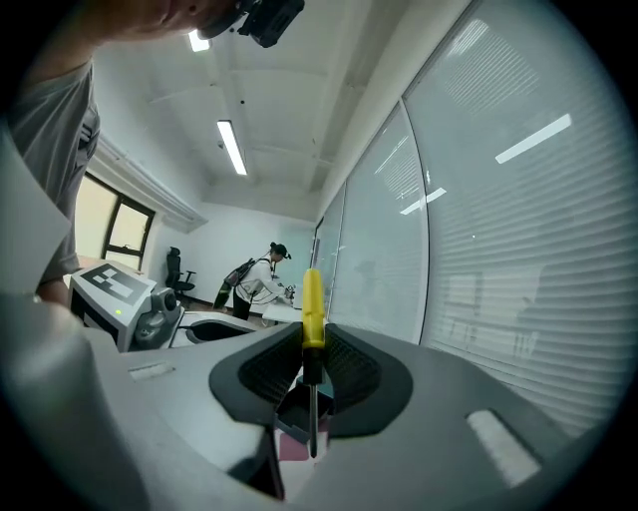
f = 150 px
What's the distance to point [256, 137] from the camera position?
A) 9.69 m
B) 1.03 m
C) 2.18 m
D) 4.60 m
C)
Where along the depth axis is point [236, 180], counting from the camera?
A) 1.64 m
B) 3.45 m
B)
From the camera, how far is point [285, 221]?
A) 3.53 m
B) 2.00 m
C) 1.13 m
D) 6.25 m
A)
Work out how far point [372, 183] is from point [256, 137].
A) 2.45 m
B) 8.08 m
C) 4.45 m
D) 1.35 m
A)
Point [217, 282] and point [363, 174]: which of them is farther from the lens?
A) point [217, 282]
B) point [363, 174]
A)
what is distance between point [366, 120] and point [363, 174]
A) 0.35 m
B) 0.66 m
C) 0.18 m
B)
